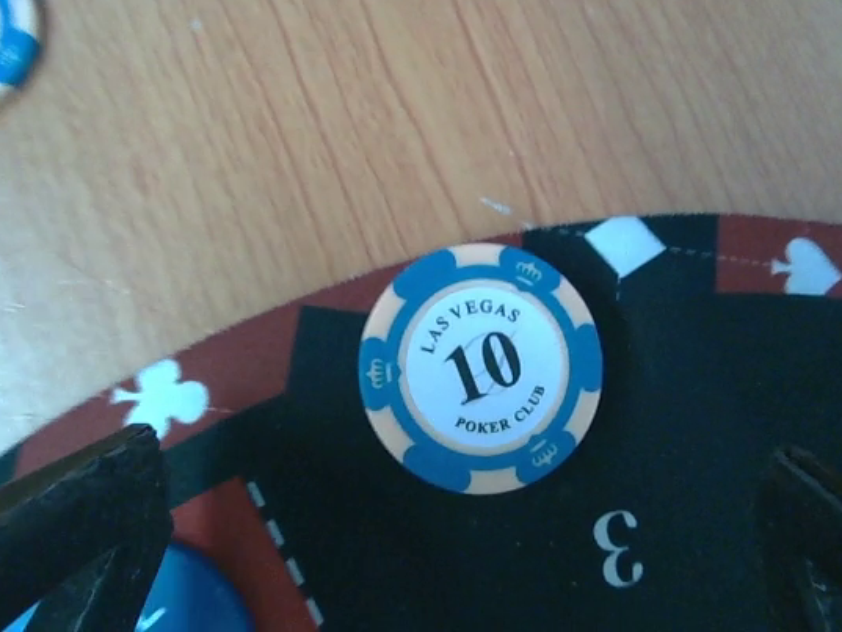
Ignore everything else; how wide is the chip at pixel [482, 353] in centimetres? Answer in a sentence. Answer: The true width of the chip at pixel [482, 353] is 3.9 centimeters.
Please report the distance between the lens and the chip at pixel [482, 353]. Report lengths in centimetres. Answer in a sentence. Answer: The chip at pixel [482, 353] has a depth from the camera of 9.9 centimeters.
